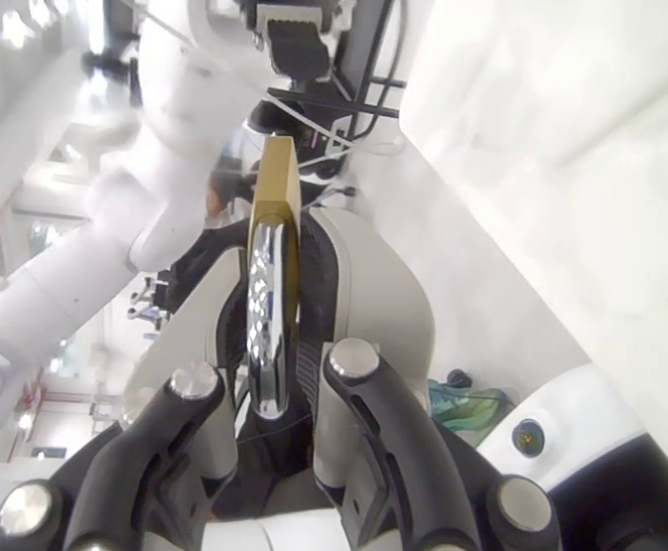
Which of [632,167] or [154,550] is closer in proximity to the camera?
[154,550]

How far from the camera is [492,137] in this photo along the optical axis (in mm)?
392

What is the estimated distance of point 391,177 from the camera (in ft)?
7.009

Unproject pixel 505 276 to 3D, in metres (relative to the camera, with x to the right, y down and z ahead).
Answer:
(0.468, 0.000, 1.350)

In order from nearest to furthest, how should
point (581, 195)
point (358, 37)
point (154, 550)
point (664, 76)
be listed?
point (154, 550), point (664, 76), point (581, 195), point (358, 37)

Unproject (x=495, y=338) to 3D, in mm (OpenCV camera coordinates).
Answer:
(446, 170, 1369)

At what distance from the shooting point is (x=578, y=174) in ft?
0.997

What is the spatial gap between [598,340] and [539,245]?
77mm

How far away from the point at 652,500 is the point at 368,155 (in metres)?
2.092

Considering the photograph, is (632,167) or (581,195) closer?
(632,167)

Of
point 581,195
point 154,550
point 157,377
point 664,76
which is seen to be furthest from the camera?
point 581,195

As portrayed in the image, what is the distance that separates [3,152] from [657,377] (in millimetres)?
6006

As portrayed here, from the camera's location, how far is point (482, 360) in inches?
55.84

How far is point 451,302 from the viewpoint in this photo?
1.606m

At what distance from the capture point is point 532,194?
0.344m

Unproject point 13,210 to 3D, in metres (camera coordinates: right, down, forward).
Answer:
(-3.615, -0.730, 5.014)

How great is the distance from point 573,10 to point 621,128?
97 millimetres

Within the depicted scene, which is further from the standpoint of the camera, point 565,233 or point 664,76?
point 565,233

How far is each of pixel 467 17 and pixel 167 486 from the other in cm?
47.2

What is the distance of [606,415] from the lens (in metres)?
0.581

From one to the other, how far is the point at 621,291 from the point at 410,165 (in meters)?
1.771

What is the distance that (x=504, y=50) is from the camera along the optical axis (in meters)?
0.380

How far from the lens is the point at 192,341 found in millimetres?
96
